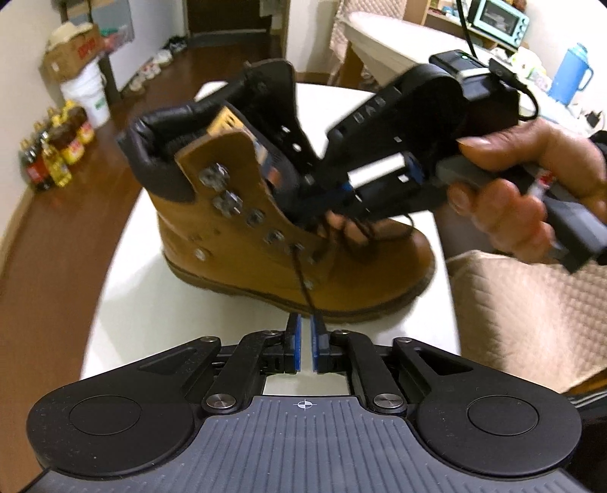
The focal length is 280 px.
The image puts the tan boot at [288, 227] at a depth of 7 inches.
The image puts the white tabletop at [152, 315] at a depth of 10 inches.
The image puts the quilted cushion at [531, 322] at a depth of 20 inches.
